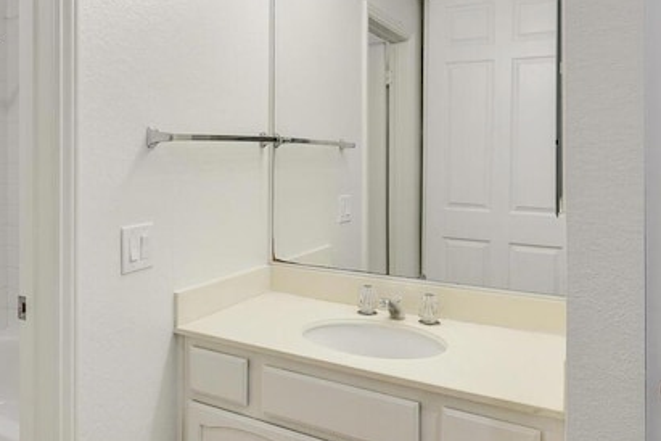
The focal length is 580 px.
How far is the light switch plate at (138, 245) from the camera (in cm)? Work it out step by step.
Edge pixels: (136, 224), (136, 272)
Actual span ~ 12.8 cm
Span in pixels = 272 - 224 = 48 px
Depth = focal length * actual span / span in pixels = 580 * 12.8 / 48 = 154.7 cm
